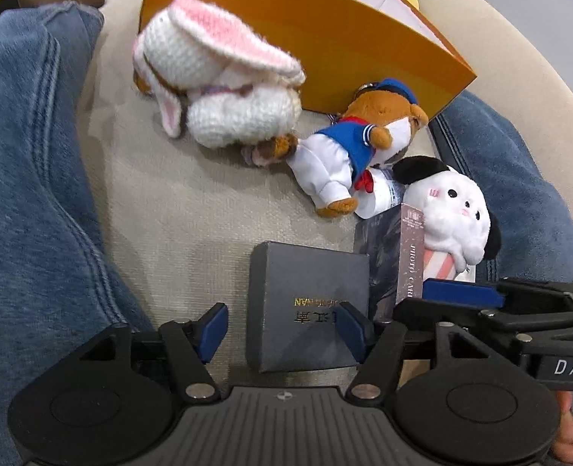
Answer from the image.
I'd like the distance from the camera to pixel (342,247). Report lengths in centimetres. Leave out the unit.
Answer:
20.8
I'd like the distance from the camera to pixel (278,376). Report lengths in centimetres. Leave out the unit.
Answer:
15.6
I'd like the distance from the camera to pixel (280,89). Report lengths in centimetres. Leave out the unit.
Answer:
13.1
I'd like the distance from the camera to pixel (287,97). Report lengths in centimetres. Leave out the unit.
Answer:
13.3
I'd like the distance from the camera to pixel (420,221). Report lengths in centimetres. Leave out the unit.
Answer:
18.0
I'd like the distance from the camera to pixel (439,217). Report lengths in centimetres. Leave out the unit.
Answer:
18.1
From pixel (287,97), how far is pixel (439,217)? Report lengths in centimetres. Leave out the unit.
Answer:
13.2
